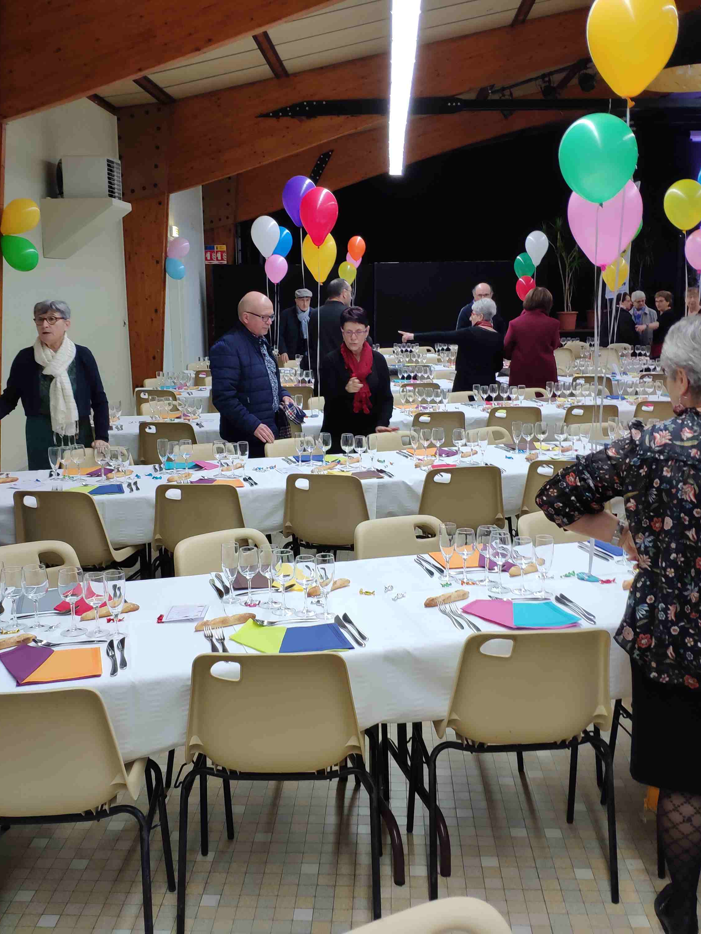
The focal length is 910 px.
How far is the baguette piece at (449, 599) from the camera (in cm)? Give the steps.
Edges: (423, 604), (469, 592)
Physical span ≈ 15.1 cm
Span in pixels = √((469 - 423)² + (604 - 592)²) = 48 px
Distance from the camera = focal length · physical span / span in pixels = 910 · 15.1 / 48 = 286.3 cm
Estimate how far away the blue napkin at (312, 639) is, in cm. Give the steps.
Edges: (278, 651), (353, 646)
Physical span ≈ 21.7 cm
Span in pixels = √((353 - 278)² + (651 - 646)²) = 75 px
Distance from the camera = focal length · physical span / span in pixels = 910 · 21.7 / 75 = 263.3 cm
